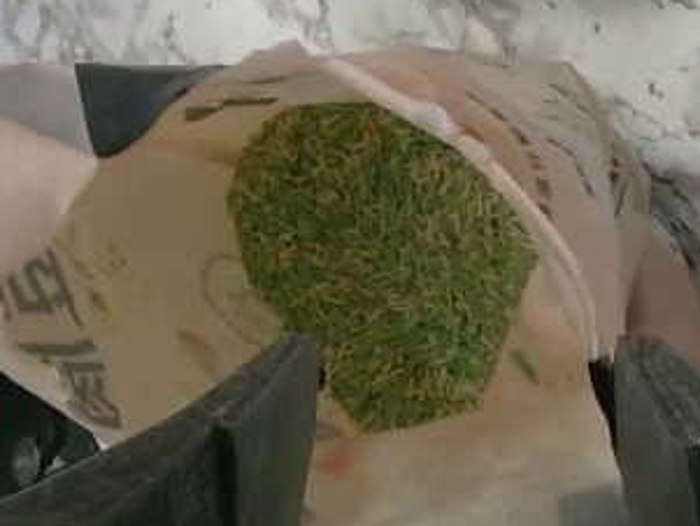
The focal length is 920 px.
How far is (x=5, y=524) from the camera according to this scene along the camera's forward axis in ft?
0.271

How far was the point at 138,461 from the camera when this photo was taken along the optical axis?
9.7cm

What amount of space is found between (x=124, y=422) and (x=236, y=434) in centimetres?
10.3

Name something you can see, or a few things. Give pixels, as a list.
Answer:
- litter (382,259)

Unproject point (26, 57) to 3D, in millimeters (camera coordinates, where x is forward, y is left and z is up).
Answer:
(689, 226, 147)

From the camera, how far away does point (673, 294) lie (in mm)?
292

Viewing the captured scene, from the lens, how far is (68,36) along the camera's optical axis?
2.135 feet

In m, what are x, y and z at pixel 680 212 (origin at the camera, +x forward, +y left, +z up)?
(0.310, -0.116, 0.018)

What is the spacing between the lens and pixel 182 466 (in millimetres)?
95

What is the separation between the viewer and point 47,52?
66.8cm

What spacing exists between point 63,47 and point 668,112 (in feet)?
1.514

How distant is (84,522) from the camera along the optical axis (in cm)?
8.1

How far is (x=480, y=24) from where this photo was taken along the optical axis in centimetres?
38.6
